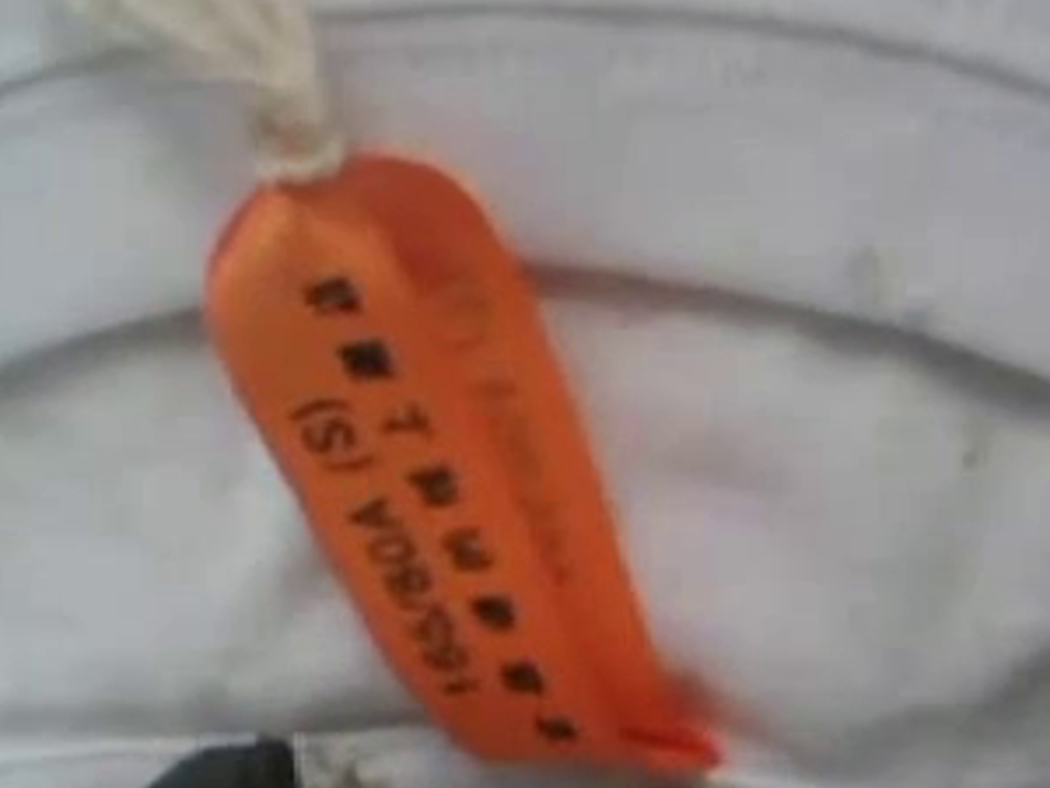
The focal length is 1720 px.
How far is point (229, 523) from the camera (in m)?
0.130
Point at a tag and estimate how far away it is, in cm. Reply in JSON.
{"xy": [376, 320], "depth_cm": 11.1}
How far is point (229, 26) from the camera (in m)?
0.116
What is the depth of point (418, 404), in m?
0.114
